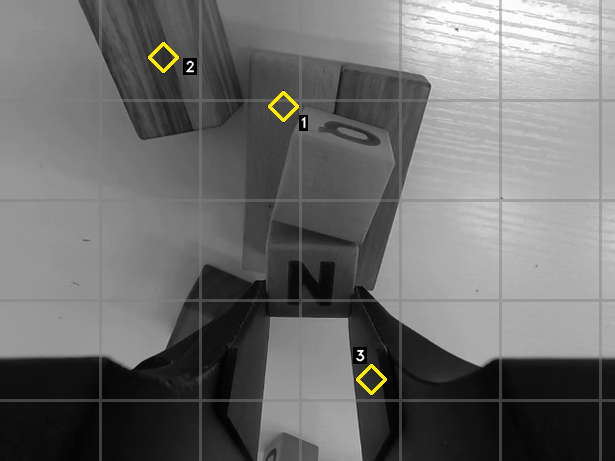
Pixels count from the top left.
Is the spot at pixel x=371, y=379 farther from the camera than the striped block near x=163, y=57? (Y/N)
N.
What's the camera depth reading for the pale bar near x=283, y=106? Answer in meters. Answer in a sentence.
The distance from the camera to the pale bar near x=283, y=106 is 0.128 metres.
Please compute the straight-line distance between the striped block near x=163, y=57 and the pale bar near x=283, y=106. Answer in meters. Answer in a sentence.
The distance from the striped block near x=163, y=57 to the pale bar near x=283, y=106 is 0.039 metres.
